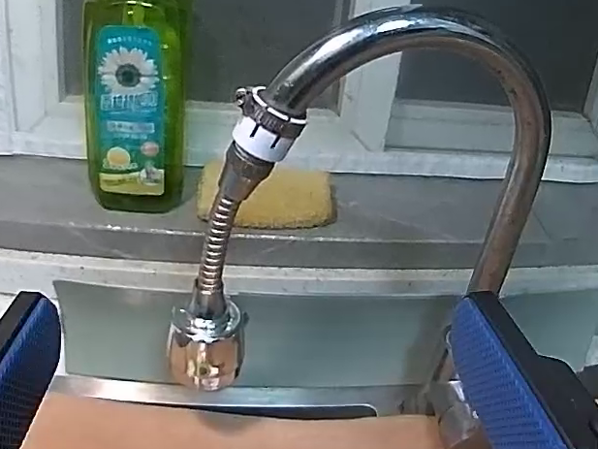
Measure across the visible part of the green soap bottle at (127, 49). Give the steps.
True size ≈ 8.6 cm
Edge pixels: (83, 47), (187, 52)
Size in the image = √((187 − 83)² + (52 − 47)²) = 104 px
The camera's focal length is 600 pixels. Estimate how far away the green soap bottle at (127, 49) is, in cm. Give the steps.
Distance = focal length × true size ÷ size in the image = 600 × 8.6 ÷ 104 = 49.6 cm
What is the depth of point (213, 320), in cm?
34.5
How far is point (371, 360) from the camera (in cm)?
47.7
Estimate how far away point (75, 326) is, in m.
0.45
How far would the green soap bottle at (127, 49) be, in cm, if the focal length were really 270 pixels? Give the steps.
Distance = focal length × true size ÷ size in the image = 270 × 8.6 ÷ 104 = 22.3 cm
